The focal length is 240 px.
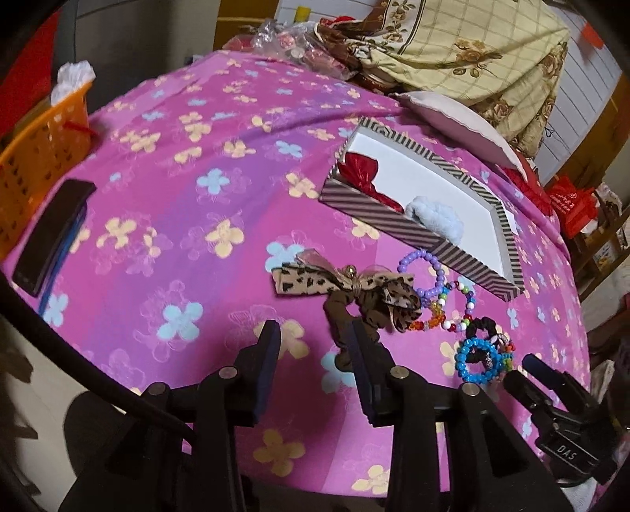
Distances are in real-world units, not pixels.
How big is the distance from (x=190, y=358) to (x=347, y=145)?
1.084ft

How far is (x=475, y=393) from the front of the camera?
0.198 feet

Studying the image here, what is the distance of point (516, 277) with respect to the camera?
11.26 inches

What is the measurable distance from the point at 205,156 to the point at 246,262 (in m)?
0.17

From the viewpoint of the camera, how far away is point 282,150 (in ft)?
1.03

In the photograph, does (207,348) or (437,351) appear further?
(437,351)

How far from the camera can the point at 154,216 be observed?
211 mm

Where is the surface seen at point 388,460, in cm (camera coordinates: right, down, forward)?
(6.4, 17.0, 15.2)

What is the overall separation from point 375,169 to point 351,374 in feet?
0.84

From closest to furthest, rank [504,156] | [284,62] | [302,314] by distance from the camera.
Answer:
[302,314]
[504,156]
[284,62]

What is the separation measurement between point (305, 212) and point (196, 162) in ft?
0.50

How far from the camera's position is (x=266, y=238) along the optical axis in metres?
0.23

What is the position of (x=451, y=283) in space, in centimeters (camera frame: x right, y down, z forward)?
(16.6, 2.4, 26.4)

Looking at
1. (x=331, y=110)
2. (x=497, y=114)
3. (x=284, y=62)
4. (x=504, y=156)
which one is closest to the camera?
(x=331, y=110)

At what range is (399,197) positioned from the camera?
0.33 metres

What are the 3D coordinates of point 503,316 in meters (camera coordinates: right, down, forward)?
(0.277, 0.076, 0.273)

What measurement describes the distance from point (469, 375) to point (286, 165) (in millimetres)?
340

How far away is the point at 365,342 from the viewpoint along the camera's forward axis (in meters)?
0.10

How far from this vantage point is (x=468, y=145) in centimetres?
51.6

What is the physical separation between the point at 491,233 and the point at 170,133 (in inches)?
22.27

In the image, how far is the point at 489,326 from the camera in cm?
24.2

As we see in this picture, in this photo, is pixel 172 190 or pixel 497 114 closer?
pixel 172 190

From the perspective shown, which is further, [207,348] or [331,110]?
[331,110]
